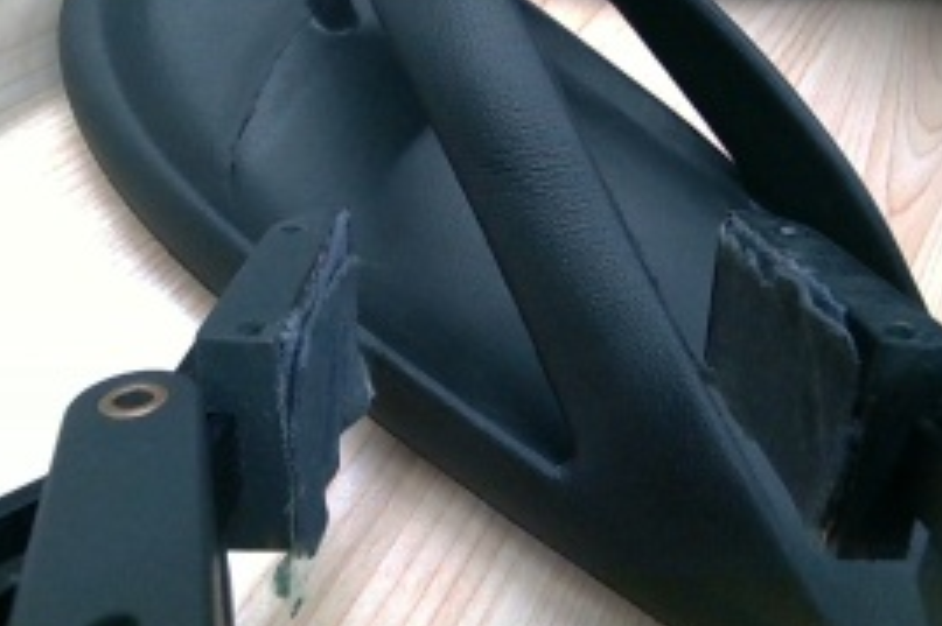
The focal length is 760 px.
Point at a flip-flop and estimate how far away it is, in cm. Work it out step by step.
Position in the image: (313, 64)
Edge pixels: (407, 441), (724, 19)
Size in the image = √((724 - 407)² + (441 - 19)²) = 528 px
True size ≈ 11.9 cm
Depth = focal length · true size / size in the image = 760 · 11.9 / 528 = 17.1 cm
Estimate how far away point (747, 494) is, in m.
0.111
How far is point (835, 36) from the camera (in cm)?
26.8
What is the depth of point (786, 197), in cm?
18.9
